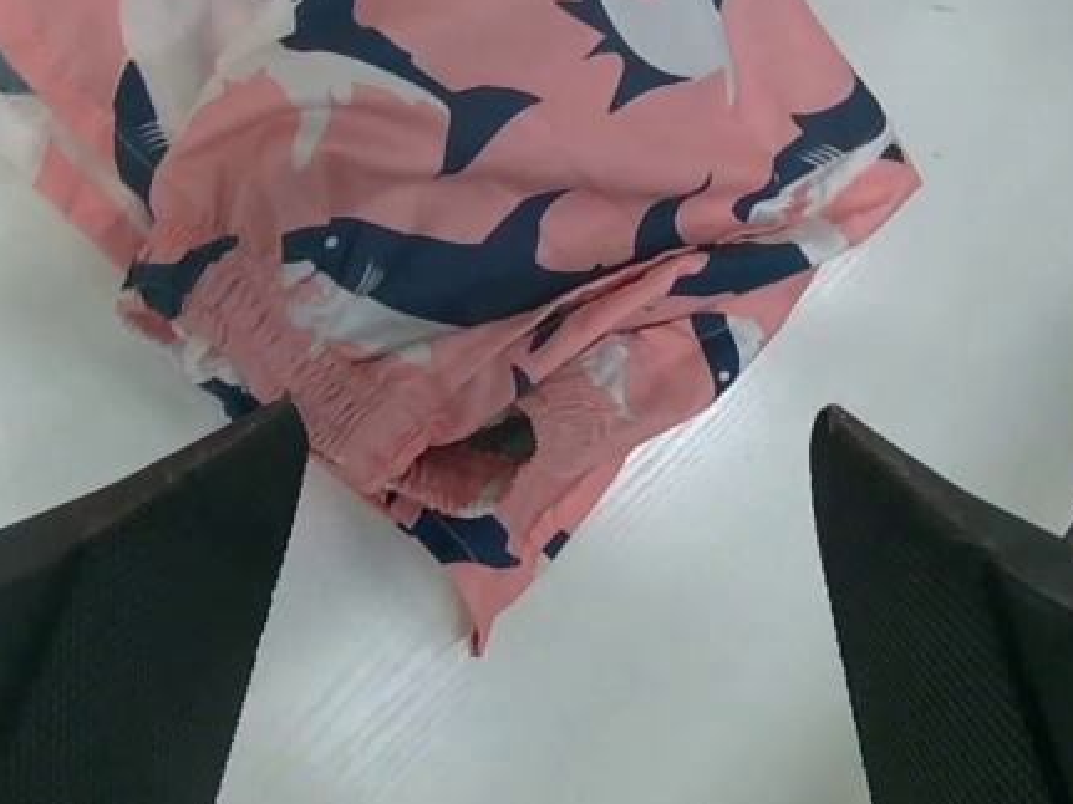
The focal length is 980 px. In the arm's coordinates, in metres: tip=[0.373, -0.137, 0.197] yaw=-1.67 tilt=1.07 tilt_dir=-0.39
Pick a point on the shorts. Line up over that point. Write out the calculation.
Shorts: at (417, 80)
Where the gripper would land: (322, 420)
Gap right in the image: about 0.013 m
Gap up in the image: about 0.093 m
Image right, in the arm's axes = (cos(yaw), sin(yaw)) = (cos(-1.67), sin(-1.67)) = (-0.099, -0.995)
Image up, in the arm's axes = (-sin(yaw), cos(yaw)) = (0.995, -0.099)
Move = gap right * image right + gap up * image up = 0.013 * (-0.099, -0.995) + 0.093 * (0.995, -0.099) = (0.091, -0.022) m
New position = tip + move = (0.373, -0.137) + (0.091, -0.022) = (0.464, -0.159) m
Length of the move = sqrt(0.091^2 + (-0.022)^2) = 0.094 m
Already lined up (within 0.02 m)? 0.094 >= 0.02, so no
